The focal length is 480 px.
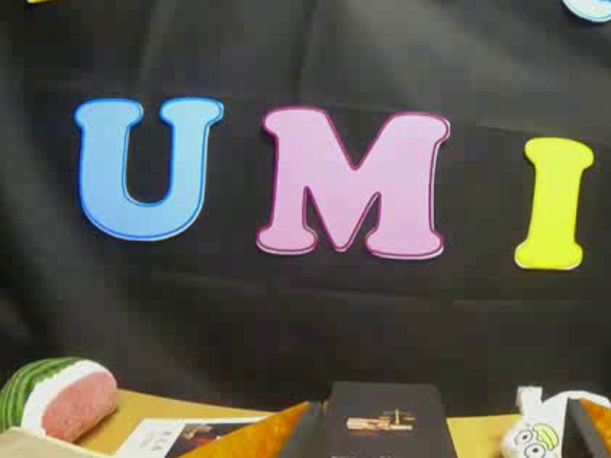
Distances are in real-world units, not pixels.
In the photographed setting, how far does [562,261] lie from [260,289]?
24.78 inches

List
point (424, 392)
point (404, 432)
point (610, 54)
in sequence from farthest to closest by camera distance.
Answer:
point (610, 54) > point (424, 392) > point (404, 432)

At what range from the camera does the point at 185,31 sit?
2.997ft

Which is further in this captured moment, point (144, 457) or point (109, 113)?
point (109, 113)

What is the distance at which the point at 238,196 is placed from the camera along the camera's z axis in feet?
3.040

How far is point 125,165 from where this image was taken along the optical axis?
0.943 meters

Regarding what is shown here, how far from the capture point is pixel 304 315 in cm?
93.5

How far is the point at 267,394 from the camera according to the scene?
3.110 ft

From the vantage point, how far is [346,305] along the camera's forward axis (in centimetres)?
92.7

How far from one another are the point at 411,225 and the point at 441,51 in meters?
0.412

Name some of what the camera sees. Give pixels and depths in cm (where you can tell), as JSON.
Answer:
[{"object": "watermelon slice", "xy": [57, 397]}, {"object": "small white toy", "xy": [540, 442], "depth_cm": 54.1}]

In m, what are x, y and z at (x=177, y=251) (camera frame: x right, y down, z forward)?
(-0.263, 0.052, 0.946)

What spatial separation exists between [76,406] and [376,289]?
621mm

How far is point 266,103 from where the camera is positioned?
909 mm

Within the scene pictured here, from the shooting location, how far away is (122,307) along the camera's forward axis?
37.85 inches

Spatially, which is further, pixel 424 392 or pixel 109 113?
pixel 109 113

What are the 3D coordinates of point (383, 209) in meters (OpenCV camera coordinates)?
(0.149, -0.043, 0.907)

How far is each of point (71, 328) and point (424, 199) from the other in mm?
837
